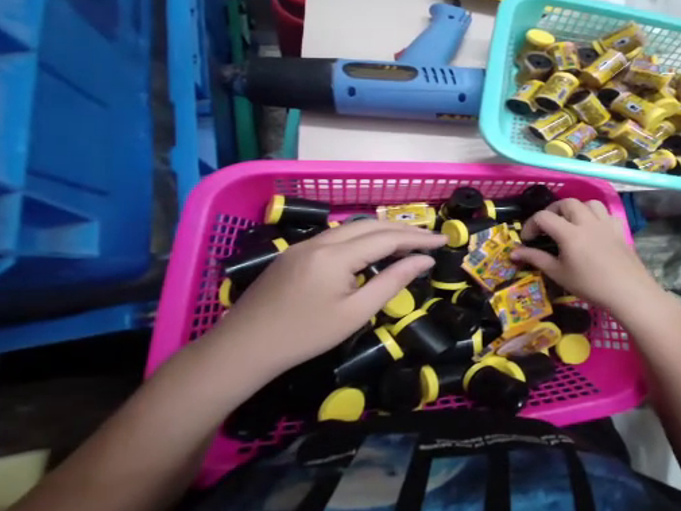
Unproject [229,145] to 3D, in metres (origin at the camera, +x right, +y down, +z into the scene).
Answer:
(-0.154, -0.210, 0.669)

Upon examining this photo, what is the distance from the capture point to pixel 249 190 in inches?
14.91

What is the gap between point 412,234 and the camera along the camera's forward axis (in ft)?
0.861

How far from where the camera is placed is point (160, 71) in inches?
17.64

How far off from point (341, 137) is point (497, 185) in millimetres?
167

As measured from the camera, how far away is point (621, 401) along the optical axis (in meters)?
0.319

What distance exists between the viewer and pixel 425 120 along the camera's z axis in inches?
14.96

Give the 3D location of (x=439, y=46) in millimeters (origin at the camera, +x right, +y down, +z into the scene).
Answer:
(88, -280, 384)

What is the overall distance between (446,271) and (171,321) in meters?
0.192

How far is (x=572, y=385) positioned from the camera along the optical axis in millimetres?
355

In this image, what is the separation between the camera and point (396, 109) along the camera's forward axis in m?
0.370

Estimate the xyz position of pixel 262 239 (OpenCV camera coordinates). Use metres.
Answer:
(-0.058, -0.020, 0.396)

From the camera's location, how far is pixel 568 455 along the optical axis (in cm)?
22.2

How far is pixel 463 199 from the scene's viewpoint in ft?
1.192
